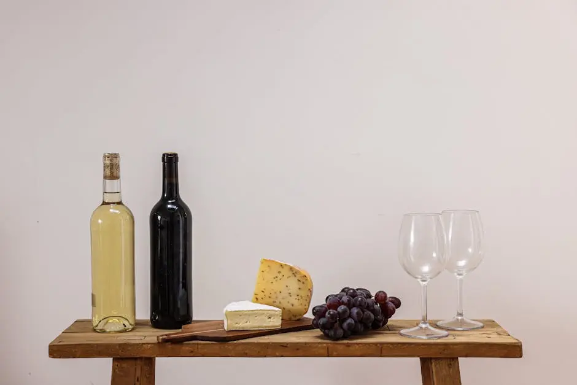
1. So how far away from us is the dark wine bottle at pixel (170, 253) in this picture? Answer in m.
1.61 meters.
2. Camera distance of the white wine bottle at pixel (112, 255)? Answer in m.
1.60 meters.
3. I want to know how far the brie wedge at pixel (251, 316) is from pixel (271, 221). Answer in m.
0.32 meters.
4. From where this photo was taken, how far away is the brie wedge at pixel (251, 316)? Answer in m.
1.58 meters.
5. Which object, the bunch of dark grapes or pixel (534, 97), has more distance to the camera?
Pixel (534, 97).
